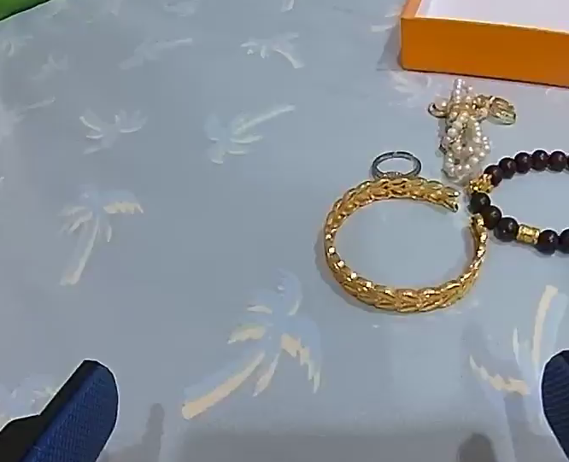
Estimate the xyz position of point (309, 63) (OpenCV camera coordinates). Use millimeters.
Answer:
(14, -97, 293)

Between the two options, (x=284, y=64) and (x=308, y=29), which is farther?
(x=308, y=29)

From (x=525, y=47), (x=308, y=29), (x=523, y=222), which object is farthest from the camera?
(x=308, y=29)

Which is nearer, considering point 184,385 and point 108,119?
point 184,385

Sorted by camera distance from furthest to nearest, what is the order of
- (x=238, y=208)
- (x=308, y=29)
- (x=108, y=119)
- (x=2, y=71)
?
(x=2, y=71)
(x=308, y=29)
(x=108, y=119)
(x=238, y=208)

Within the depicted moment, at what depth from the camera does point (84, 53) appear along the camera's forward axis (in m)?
0.364

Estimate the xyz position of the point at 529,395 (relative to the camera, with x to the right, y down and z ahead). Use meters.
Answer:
(0.070, 0.049, 0.136)

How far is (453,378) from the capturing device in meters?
0.145

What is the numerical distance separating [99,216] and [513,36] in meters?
0.217

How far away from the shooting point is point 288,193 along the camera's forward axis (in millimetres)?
214

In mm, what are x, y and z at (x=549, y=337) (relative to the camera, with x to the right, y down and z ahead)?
(82, 34, 147)

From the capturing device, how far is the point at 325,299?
17.4cm

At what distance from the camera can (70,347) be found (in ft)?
0.572

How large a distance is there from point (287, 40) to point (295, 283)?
0.644 feet

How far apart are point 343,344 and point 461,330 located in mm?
38

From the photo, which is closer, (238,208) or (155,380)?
(155,380)

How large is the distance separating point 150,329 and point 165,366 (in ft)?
0.055

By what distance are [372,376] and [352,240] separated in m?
0.056

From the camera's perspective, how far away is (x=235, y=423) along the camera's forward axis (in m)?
0.147

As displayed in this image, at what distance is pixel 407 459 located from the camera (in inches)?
5.16

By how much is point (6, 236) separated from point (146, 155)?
79 millimetres

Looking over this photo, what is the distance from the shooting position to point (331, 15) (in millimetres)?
341

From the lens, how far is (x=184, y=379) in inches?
6.30
